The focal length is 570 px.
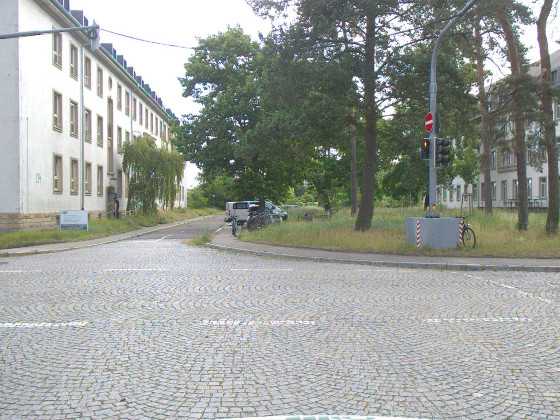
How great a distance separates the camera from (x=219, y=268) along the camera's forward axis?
13.8m

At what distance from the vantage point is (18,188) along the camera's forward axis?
2804 centimetres

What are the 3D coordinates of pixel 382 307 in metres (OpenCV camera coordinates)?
(1.56, 1.42, 8.59)

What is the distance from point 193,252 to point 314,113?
6652mm

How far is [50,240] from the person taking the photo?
25.0 m

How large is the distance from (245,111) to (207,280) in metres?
23.7

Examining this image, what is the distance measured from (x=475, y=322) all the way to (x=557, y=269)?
8137 millimetres

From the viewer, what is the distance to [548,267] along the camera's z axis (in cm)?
1422

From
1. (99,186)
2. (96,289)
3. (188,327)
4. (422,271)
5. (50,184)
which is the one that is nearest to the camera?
(188,327)

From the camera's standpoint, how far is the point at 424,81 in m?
20.0

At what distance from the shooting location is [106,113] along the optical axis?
1732 inches

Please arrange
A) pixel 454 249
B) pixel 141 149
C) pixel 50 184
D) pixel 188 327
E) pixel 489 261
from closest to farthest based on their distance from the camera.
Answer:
pixel 188 327 → pixel 489 261 → pixel 454 249 → pixel 50 184 → pixel 141 149

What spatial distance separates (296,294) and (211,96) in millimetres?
32626

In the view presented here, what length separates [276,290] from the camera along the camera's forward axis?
10075 millimetres

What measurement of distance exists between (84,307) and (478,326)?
5.69 meters

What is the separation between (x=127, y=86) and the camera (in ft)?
166

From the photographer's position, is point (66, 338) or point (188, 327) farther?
point (188, 327)

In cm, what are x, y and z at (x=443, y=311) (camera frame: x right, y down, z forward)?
(239, 142, 818)

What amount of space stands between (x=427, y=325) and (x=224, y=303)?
3.22m

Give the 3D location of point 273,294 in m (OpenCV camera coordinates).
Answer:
(-0.11, 1.39, 9.79)

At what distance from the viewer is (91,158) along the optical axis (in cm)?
3998

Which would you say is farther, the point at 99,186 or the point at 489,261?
the point at 99,186

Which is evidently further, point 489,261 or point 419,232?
point 419,232
